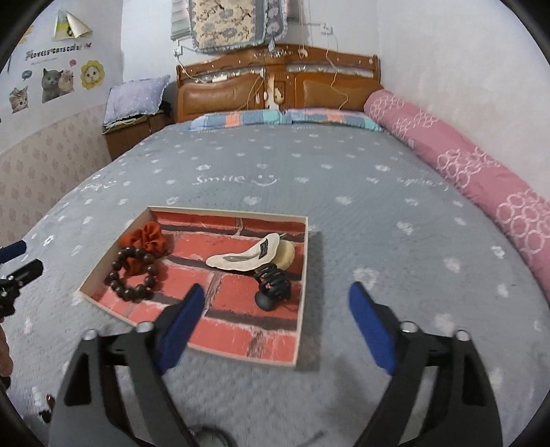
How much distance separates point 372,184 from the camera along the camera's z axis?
518 mm

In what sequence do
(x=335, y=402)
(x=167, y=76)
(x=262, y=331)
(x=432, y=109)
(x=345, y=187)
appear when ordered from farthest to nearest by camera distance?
(x=167, y=76), (x=432, y=109), (x=345, y=187), (x=262, y=331), (x=335, y=402)

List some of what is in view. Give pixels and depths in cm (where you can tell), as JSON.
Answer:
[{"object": "wooden headboard", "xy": [275, 86], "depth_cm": 141.6}, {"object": "pink bolster", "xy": [464, 162]}, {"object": "dark wooden bead bracelet", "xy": [132, 275]}, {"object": "cream fabric hair clip", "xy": [246, 256], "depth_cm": 29.9}, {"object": "red brick-print floor", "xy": [275, 347], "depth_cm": 20.6}, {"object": "grey patterned bedspread", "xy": [395, 213], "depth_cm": 40.4}]

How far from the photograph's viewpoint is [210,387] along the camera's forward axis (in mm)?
165

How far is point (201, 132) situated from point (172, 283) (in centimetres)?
111.7

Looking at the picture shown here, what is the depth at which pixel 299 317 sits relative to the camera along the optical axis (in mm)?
205

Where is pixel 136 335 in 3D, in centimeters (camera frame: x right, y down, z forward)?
(-5.5, 4.4, 6.2)

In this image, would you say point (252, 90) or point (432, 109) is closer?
point (432, 109)

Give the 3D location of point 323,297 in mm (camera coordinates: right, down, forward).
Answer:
(61, 93, 258)

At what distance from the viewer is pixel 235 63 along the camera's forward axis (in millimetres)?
1382

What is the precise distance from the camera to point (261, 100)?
146.1cm

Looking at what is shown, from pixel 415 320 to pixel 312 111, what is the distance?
1.428m

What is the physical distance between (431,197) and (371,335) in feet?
1.810

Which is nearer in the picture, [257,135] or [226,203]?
[226,203]

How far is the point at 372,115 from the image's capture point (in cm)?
122.7

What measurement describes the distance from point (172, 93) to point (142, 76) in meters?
0.481

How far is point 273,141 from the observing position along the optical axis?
863 millimetres

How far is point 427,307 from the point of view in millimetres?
222
